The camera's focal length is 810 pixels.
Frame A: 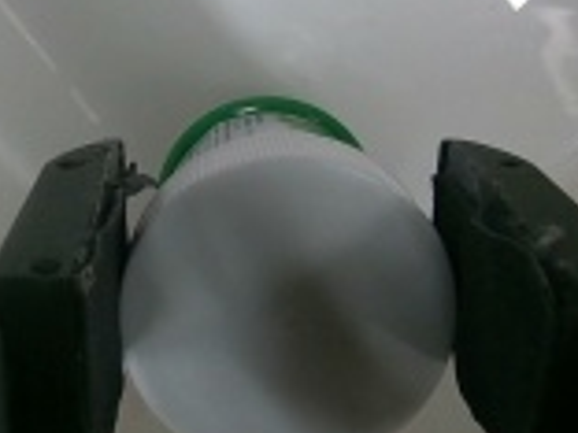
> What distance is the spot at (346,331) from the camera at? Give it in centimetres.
Around 8.9 centimeters.
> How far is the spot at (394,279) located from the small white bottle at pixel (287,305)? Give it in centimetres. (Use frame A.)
The distance is about 1.2 centimeters.
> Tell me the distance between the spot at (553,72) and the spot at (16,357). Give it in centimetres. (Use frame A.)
Around 12.8 centimeters.
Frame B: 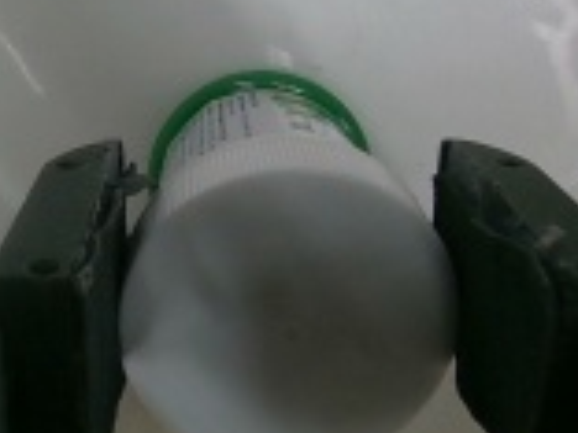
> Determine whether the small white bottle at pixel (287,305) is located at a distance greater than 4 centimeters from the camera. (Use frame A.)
Yes
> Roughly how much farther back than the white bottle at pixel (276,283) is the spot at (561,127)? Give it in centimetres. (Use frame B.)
Something like 6.5 centimeters.
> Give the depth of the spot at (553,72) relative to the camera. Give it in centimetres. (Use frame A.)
Estimated at 16.5 centimeters.
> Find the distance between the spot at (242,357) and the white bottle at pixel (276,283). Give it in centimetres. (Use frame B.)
Around 0.9 centimeters.
